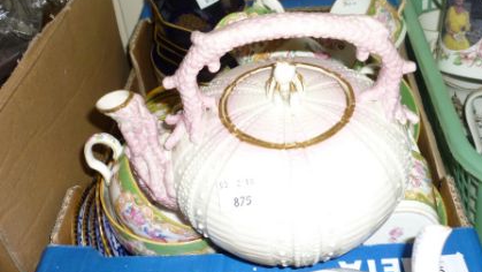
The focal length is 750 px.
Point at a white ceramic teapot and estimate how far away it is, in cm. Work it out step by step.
Position in the image: (278, 142)
Endpoints: (127, 153), (417, 119)
Apparent size = sqrt((417 - 127)^2 + (153 - 119)^2) = 292 px
Physical size: about 19.0 cm
Distance = focal length * physical size / apparent size = 750 * 19.0 / 292 = 48.8 cm
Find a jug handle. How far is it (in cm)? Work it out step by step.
Position in the image: (282, 30)
Endpoints: (162, 81), (413, 62)
Apparent size = sqrt((413 - 162)^2 + (81 - 62)^2) = 252 px
Physical size: about 15.6 cm
Distance = focal length * physical size / apparent size = 750 * 15.6 / 252 = 46.4 cm
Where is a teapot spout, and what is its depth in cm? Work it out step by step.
Position in the image: (142, 144)
Endpoints: (116, 90), (173, 209)
Apparent size = sqrt((173 - 116)^2 + (209 - 90)^2) = 132 px
Physical size: about 8.9 cm
Distance = focal length * physical size / apparent size = 750 * 8.9 / 132 = 50.6 cm
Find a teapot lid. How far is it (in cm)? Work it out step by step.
Position in the image: (287, 104)
Endpoints: (219, 111), (354, 98)
Apparent size = sqrt((354 - 219)^2 + (111 - 98)^2) = 136 px
Physical size: about 9.0 cm
Distance = focal length * physical size / apparent size = 750 * 9.0 / 136 = 49.6 cm
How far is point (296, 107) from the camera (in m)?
0.497
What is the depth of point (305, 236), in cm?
48.4
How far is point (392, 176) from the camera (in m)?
0.502
